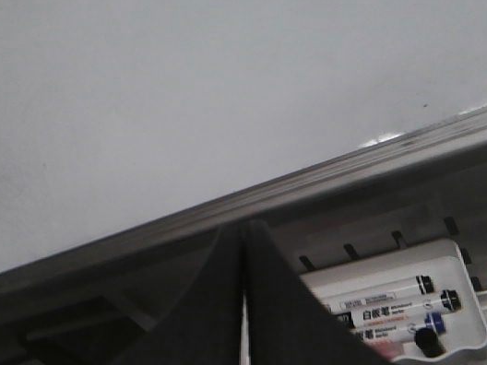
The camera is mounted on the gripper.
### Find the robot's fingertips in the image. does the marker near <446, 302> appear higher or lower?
lower

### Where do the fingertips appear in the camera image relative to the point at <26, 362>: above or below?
above

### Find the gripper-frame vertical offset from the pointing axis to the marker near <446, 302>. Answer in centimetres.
down by 16.6 centimetres

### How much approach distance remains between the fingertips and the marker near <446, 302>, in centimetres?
17.3 centimetres

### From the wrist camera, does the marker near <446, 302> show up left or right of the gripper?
right

